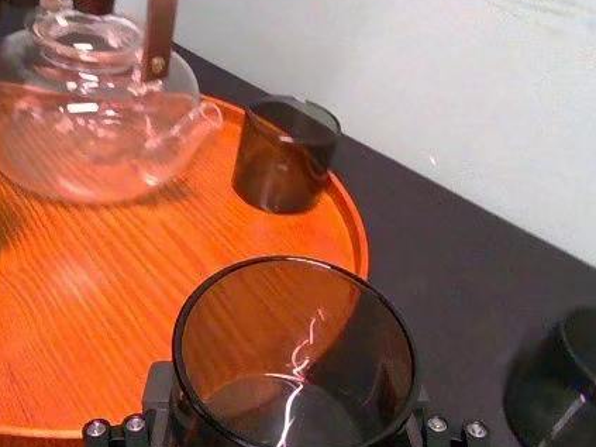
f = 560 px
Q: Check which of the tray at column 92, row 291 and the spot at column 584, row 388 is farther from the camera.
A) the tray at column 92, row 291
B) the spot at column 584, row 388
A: A)
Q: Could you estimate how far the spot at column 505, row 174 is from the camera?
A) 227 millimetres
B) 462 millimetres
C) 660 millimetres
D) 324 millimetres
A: B)
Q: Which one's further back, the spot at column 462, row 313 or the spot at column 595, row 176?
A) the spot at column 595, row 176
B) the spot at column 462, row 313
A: A)
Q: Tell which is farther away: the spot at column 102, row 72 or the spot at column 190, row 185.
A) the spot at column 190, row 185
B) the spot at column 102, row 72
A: A)
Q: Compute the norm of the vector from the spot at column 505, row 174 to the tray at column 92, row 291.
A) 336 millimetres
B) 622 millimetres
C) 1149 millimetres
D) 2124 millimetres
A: A)
